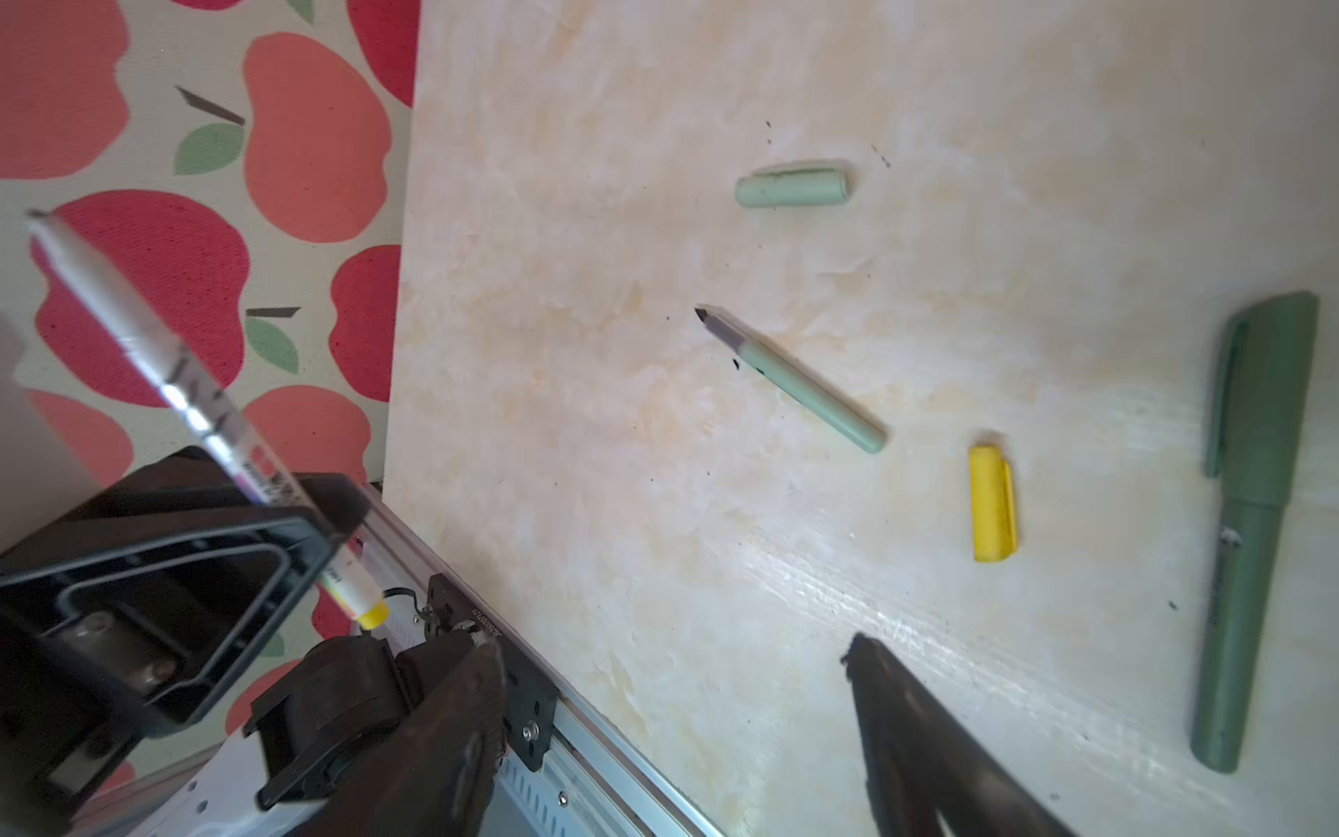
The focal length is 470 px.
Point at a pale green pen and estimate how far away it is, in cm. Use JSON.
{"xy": [797, 385], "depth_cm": 22.9}
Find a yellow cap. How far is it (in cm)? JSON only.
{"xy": [992, 475], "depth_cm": 18.1}
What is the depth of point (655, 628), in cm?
29.9
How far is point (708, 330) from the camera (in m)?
0.26
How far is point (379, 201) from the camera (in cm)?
55.5
